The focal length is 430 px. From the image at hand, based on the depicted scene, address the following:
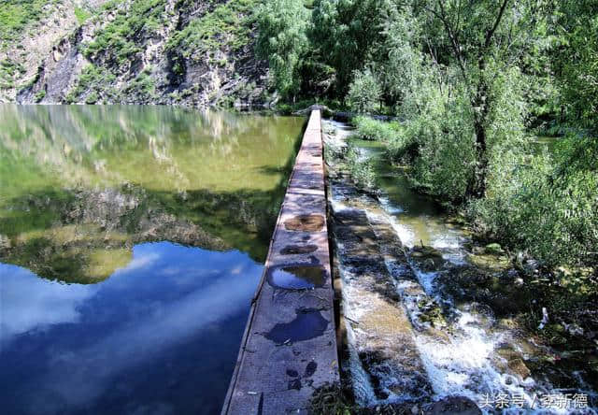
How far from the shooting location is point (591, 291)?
5.94m

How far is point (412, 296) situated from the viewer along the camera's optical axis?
6.05m

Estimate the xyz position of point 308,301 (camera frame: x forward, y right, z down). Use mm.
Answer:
(4699, 106, 1018)

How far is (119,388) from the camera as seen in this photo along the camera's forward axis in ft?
14.6

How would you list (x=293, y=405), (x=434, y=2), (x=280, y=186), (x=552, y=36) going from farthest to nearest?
(x=280, y=186) → (x=434, y=2) → (x=552, y=36) → (x=293, y=405)

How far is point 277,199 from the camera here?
1166 cm

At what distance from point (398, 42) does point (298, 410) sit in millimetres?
19939

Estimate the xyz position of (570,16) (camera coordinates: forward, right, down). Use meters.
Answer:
(5.78, 3.62, -2.55)

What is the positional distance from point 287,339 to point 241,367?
0.57 meters

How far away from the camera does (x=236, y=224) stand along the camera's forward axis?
9.69 metres

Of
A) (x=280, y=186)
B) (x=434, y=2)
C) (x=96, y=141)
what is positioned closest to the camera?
(x=434, y=2)

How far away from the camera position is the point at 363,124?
72.9 feet

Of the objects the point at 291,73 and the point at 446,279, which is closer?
the point at 446,279

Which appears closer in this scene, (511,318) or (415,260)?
(511,318)

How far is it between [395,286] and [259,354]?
3.05m

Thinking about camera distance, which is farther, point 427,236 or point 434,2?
point 434,2

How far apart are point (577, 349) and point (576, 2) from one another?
13.9ft

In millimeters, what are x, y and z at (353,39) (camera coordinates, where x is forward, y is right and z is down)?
(36281, 4576, -14041)

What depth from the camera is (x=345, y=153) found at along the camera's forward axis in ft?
55.9

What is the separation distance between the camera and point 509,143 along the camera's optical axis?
28.4 feet

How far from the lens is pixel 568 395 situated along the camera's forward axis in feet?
13.7

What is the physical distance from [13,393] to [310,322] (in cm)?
312

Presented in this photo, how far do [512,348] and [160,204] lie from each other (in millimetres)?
9189
